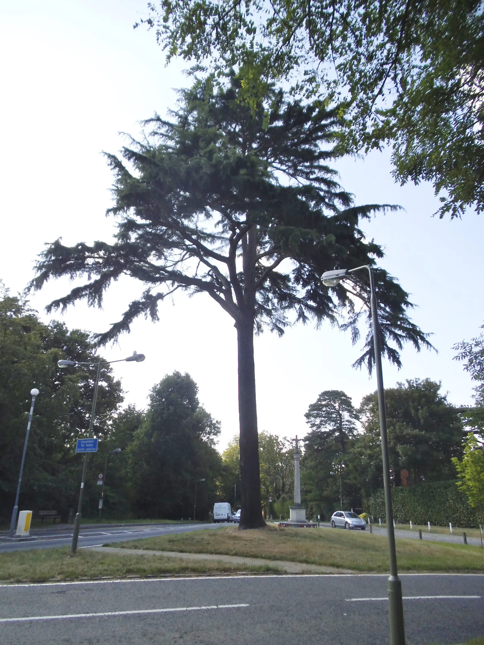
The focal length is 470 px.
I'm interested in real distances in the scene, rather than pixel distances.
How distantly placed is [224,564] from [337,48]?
11.5m

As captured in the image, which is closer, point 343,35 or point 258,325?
point 343,35

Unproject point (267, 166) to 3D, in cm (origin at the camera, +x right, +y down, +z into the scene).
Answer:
(86, -530, 1611)

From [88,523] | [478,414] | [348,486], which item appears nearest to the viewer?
[478,414]

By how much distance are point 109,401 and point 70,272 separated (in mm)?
33674

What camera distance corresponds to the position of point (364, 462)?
52.7m

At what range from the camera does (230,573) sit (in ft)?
37.0

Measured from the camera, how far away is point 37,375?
30.0 meters

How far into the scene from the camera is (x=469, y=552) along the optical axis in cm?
1852

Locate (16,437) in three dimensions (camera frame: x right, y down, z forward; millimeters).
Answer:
(-13874, 7096, 29234)

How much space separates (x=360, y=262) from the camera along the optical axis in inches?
617

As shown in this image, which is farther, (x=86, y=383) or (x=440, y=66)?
(x=86, y=383)

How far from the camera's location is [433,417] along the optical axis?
51438 mm

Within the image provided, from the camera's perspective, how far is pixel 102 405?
48188mm

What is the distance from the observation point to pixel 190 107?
63.1 feet

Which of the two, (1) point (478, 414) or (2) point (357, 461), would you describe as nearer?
(1) point (478, 414)

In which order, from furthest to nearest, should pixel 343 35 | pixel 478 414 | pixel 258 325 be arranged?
pixel 258 325 → pixel 478 414 → pixel 343 35

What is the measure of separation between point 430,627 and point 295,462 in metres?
28.1

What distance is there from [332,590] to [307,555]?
15.6 ft

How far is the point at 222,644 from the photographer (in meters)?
5.96

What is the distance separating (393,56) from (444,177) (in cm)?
200

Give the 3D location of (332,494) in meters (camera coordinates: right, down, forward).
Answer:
(11.66, 22.18, 61.09)

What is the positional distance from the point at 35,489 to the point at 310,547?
24.4 metres
